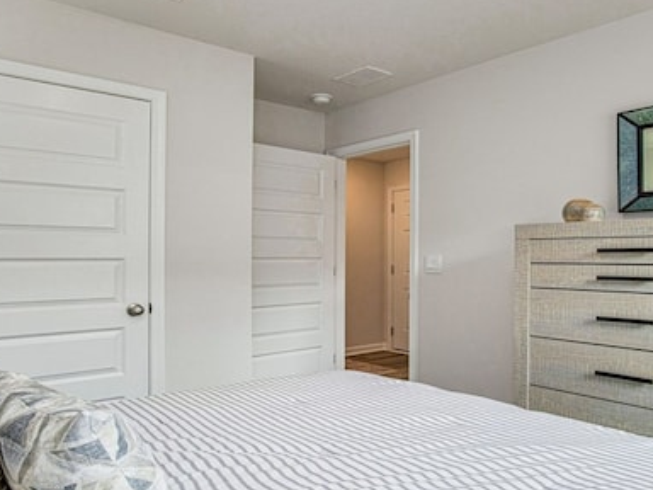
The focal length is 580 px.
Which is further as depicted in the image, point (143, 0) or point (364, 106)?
point (364, 106)

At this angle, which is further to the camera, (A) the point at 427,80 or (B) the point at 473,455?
(A) the point at 427,80

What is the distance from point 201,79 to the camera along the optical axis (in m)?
3.42

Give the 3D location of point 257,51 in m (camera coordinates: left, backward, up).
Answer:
(0.38, -3.50, 1.12)

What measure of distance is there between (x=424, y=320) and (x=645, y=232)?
6.22 feet

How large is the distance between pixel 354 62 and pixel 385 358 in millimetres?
3799

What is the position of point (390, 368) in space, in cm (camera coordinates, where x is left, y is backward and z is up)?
(-66, -586, -127)

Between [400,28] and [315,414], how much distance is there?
6.96ft

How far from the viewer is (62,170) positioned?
9.88 ft

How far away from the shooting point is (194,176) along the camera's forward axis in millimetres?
3370

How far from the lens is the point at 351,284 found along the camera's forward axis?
268 inches

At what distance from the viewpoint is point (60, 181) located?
118 inches

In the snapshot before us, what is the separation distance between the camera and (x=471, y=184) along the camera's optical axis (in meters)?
3.52

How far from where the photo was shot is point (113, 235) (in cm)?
313

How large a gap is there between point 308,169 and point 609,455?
11.4 ft

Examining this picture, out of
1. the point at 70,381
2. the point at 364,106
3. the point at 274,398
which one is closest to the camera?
the point at 274,398

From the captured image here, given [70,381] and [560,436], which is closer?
[560,436]

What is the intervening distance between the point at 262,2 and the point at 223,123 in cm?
84

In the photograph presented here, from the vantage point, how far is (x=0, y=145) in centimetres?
288

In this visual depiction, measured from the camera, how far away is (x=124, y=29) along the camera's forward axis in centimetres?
319

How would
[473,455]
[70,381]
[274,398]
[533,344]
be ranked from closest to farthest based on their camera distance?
1. [473,455]
2. [274,398]
3. [533,344]
4. [70,381]

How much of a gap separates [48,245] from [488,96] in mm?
2511

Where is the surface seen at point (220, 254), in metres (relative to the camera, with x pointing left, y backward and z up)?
(0.60, -3.45, -0.06)
